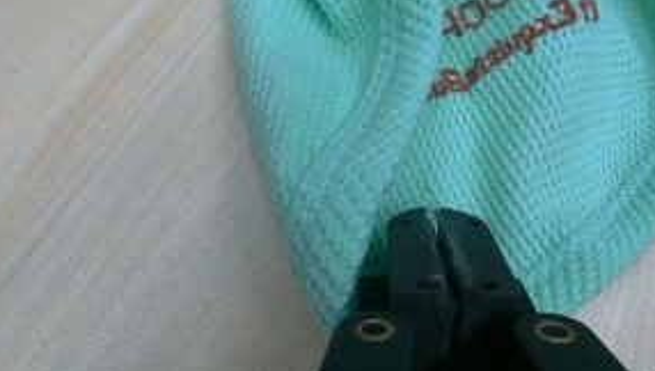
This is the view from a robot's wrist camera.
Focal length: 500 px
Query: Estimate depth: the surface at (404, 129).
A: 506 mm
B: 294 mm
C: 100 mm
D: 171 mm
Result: C
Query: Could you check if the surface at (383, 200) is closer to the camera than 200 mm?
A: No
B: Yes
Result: B
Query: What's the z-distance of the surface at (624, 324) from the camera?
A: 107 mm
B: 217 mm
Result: A
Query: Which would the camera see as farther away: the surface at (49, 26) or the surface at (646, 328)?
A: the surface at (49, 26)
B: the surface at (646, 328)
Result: A
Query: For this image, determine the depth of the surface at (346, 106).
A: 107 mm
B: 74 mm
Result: A
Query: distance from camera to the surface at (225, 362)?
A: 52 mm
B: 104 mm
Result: B
